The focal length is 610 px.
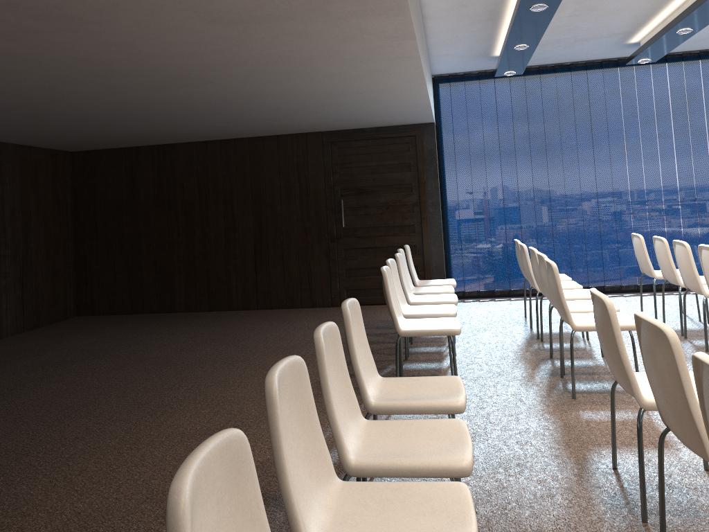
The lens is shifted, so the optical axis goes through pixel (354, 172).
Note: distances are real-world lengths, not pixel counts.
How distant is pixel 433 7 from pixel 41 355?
5380 millimetres

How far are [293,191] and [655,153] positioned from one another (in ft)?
16.1

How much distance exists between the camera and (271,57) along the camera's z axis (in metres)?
4.37

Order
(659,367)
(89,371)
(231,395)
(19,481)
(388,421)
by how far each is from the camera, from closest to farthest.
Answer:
(659,367)
(388,421)
(19,481)
(231,395)
(89,371)

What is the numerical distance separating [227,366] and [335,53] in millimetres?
2983

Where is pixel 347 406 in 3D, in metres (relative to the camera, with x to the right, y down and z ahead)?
(-0.03, 0.93, 2.40)

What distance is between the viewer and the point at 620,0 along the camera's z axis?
18.9 feet

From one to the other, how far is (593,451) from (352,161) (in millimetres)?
5722

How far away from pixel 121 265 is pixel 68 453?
5640 millimetres

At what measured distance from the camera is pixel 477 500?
2.72m

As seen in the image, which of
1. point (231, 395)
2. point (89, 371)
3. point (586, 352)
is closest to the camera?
point (231, 395)

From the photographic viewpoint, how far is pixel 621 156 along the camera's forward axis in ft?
26.7

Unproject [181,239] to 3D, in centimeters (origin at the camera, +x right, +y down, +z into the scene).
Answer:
(-251, 97, 881)

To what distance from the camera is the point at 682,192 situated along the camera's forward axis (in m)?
7.98

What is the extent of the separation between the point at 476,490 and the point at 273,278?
599 cm

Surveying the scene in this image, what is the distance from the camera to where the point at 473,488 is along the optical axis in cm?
283

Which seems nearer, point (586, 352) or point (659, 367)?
point (659, 367)

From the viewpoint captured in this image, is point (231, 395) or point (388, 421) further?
point (231, 395)

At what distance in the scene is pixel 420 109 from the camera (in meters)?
7.13

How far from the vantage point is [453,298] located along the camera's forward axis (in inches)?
219

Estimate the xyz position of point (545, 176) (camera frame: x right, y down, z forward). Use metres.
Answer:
(2.61, 0.06, 8.29)

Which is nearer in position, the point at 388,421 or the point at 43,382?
the point at 388,421

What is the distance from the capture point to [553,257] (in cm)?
822
